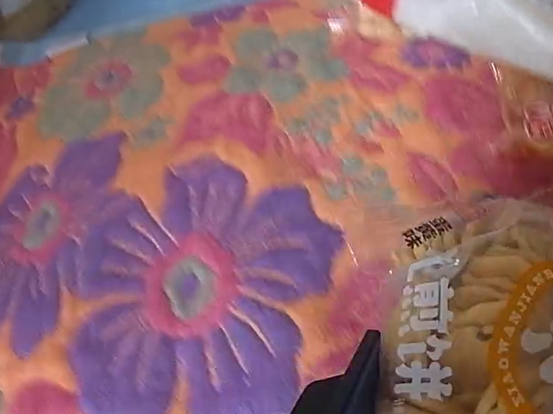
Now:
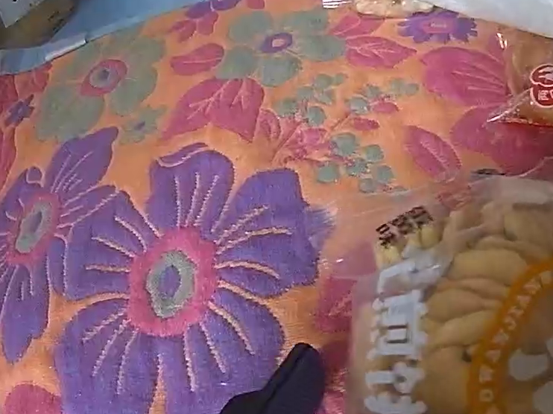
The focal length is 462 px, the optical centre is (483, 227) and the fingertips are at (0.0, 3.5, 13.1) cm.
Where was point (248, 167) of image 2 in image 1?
[261, 181]
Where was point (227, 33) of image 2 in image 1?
[233, 46]
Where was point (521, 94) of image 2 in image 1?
[515, 127]
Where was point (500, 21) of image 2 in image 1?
[499, 59]
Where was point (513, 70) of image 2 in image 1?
[508, 104]
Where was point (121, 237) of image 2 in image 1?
[136, 241]
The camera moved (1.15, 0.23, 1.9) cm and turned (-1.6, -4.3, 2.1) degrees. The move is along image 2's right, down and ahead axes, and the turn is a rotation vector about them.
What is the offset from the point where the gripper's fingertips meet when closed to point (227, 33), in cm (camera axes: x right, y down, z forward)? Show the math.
In image 1: (233, 46)
Lens distortion: too large to triangulate
Estimated depth ≈ 21.1 cm
Right of the camera ≈ -14.2 cm
Down from the camera ≈ -10.8 cm
Offset = (right, down, depth) - fingertips = (-14.2, -10.8, 21.1) - (0.0, 3.5, 13.1) = (-14.2, -14.3, 8.0) cm
Between the fingers? no
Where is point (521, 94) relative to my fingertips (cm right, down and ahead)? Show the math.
In image 1: (515, 127)
Lens distortion: small
Without the rotation = (515, 127) rotated by (1.6, 4.3, -2.1) degrees = (546, 111)
Parallax in x = 546 - 521 = 25 px
Pixels from centre = 546 - 483 = 63 px
Depth = (focal length * move right - pixels from centre * move ahead) / parallax = (462 * 1.15 - 63 * 1.9) / 25 = (531.3 - 119.7) / 25 = 411.6 / 25 = 16.5 cm
Right of the camera ≈ 1.4 cm
Down from the camera ≈ -4.9 cm
Offset = (right, down, depth) - fingertips = (1.4, -4.9, 16.5) - (0.0, 3.5, 13.1) = (1.4, -8.4, 3.4) cm
Between the fingers? no
